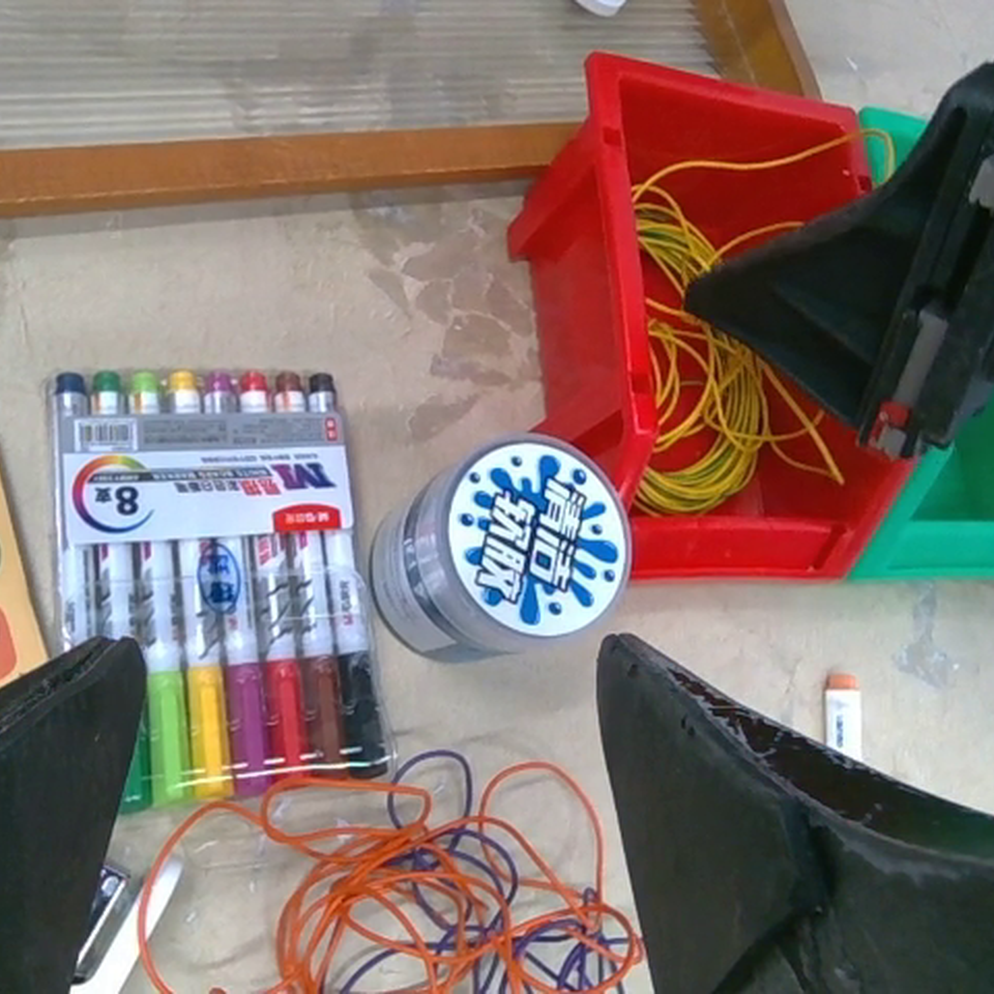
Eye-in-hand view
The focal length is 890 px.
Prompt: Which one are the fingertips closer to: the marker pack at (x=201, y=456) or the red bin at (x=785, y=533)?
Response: the marker pack

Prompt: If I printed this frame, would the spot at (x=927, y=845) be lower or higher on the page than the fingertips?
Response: lower

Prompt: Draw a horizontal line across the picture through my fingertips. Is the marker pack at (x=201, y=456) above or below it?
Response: above

